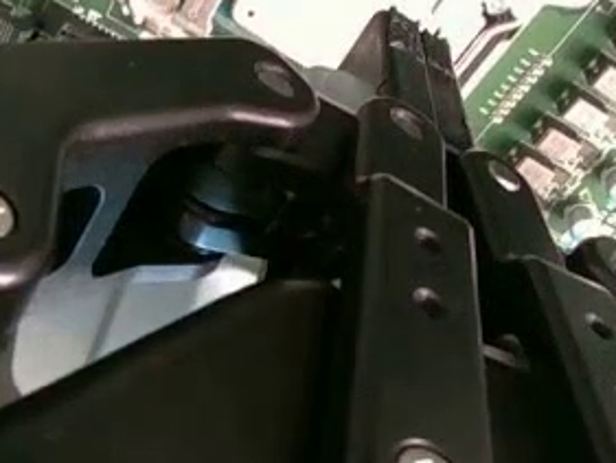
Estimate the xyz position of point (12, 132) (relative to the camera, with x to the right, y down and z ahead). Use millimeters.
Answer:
(-29, -10, 86)

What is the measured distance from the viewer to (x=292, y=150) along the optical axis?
11.9 cm

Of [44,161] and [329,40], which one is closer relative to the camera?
[44,161]

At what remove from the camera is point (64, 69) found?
9.8cm

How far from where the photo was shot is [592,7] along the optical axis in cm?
20.6

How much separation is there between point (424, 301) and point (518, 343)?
19mm

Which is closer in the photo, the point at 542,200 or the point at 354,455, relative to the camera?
the point at 354,455

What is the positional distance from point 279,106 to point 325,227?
0.017m

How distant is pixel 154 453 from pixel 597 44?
177 millimetres

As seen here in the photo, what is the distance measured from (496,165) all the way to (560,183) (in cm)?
10.9

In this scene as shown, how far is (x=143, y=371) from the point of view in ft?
0.246

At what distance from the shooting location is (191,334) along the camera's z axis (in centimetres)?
8.2

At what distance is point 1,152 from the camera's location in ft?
0.272

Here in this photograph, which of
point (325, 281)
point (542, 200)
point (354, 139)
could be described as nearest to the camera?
point (325, 281)

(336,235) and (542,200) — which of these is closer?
(336,235)

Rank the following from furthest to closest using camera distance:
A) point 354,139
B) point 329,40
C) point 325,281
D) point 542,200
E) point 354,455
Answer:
point 542,200 > point 329,40 > point 354,139 > point 325,281 > point 354,455

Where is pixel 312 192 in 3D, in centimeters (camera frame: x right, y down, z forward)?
(0.1, -0.5, 12.0)

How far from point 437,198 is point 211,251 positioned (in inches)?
1.21

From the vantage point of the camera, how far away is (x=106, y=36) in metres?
0.221

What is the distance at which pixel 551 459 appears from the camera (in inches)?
3.49

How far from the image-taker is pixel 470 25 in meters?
0.205

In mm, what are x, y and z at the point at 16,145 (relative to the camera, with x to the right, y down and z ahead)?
(-28, -8, 85)
